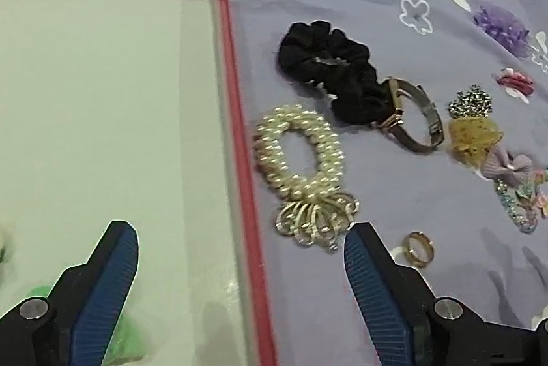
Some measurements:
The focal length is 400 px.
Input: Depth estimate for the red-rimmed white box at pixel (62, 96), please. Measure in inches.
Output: Approximately 8.8 in.
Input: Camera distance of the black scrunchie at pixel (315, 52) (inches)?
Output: About 10.9 in.
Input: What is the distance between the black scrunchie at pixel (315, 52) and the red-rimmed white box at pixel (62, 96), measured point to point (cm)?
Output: 17.2 cm or so.
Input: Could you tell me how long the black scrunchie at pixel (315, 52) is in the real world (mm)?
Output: around 92 mm
